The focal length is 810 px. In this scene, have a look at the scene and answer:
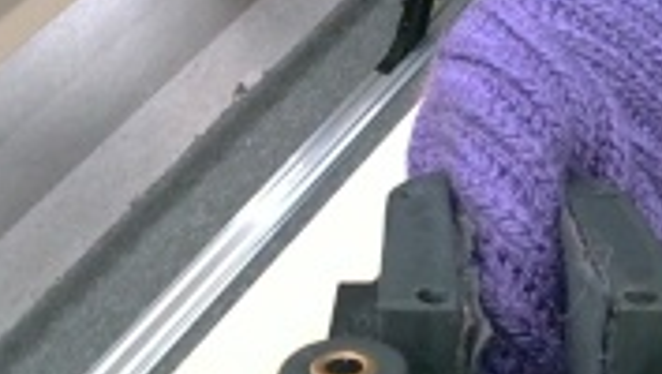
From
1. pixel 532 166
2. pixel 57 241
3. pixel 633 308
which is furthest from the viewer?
pixel 57 241

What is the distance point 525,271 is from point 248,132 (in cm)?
143.4

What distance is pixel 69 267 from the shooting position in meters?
1.449

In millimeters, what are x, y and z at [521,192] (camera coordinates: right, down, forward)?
(23, 1, 97)

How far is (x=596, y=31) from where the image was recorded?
12.0 centimetres

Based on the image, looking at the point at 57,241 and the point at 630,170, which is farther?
the point at 57,241

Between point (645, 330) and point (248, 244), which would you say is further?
point (248, 244)

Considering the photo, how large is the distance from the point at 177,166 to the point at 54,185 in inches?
10.13

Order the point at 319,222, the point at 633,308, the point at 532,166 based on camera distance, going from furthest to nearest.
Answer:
the point at 319,222
the point at 532,166
the point at 633,308

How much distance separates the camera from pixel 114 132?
1639 millimetres

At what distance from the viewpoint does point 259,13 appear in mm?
1739

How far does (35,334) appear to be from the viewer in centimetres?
137.8

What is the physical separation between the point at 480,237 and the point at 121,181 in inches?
59.05

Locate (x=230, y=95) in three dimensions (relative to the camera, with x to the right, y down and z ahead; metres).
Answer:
(-0.189, -0.176, 1.600)

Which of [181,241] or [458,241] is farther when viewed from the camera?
[181,241]

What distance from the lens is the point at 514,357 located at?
0.092 m

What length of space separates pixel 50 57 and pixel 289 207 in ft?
2.715

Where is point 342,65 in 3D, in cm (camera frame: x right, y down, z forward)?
(2.6, -23.0, 154.9)

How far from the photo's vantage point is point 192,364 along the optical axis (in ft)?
1.541

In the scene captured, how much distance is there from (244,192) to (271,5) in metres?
0.509

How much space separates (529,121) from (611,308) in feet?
0.117

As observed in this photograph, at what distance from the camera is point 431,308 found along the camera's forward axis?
0.077 meters

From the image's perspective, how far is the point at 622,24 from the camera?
4.78 inches
